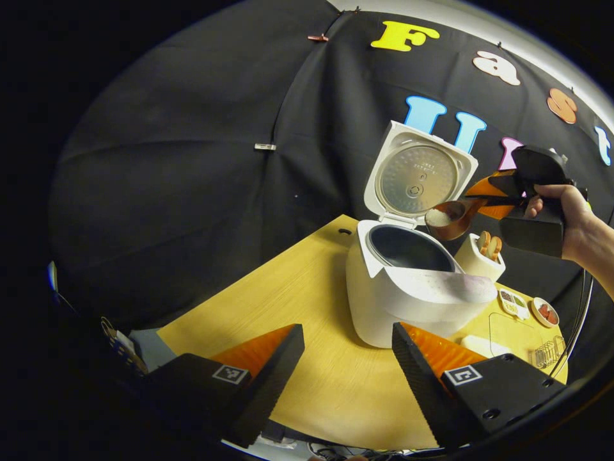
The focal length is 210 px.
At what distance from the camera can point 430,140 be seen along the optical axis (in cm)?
32.8

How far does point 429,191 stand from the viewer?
16.29 inches

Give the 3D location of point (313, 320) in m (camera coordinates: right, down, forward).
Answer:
(0.005, 0.193, 0.355)

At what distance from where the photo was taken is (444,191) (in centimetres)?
40.3

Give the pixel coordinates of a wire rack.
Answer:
(548, 352)

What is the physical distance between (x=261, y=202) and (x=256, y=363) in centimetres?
88.1

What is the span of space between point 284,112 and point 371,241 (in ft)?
2.447

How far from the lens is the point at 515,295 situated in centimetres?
43.7

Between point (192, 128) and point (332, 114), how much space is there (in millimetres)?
543

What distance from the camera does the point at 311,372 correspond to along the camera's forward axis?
251mm

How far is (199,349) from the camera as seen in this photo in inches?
9.74

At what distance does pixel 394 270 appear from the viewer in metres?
0.241

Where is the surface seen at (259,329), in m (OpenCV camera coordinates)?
(-0.091, 0.193, 0.316)

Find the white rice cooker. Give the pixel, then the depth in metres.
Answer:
(409, 294), 0.210 metres

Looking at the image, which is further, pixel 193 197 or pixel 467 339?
pixel 193 197

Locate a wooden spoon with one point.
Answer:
(454, 216)

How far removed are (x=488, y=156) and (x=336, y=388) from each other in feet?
3.017

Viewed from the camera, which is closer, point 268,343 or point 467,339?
point 268,343

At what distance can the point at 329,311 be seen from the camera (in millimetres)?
379

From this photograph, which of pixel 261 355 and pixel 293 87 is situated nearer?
pixel 261 355
